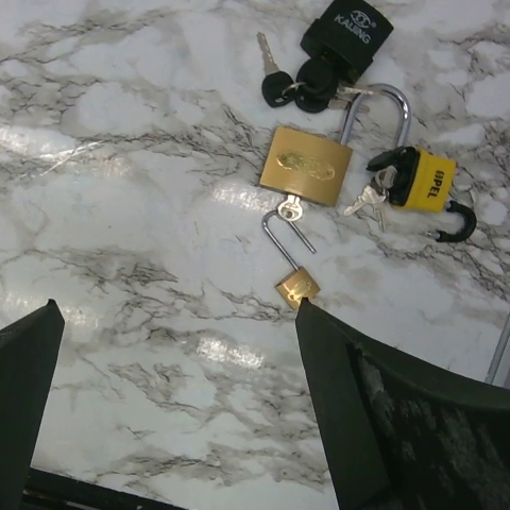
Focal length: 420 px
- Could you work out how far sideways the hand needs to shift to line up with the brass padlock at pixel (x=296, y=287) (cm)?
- right: 9.5 cm
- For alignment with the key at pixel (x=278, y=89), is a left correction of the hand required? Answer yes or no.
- no
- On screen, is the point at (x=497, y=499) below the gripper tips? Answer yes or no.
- yes
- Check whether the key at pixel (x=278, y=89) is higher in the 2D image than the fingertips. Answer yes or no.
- yes
